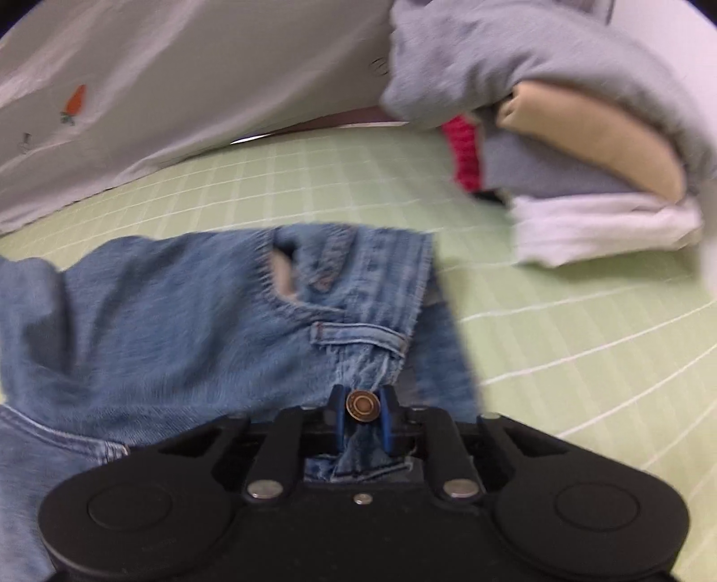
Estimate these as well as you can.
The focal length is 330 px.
**Question:** What is the true 3D distance from the spot at (454, 319) to the spot at (273, 217)?
**Answer:** Roughly 18.3 centimeters.

**Question:** What's the camera depth reading for the spot at (278, 265)?
**Answer:** Roughly 19.7 centimeters from the viewpoint.

**Question:** What's the range from the camera to the spot at (112, 113)?
**Answer:** I'd estimate 28.3 centimeters.

**Question:** Straight-line distance, the spot at (112, 113) to the spot at (642, 282)?
**Answer:** Close to 64.7 centimeters.

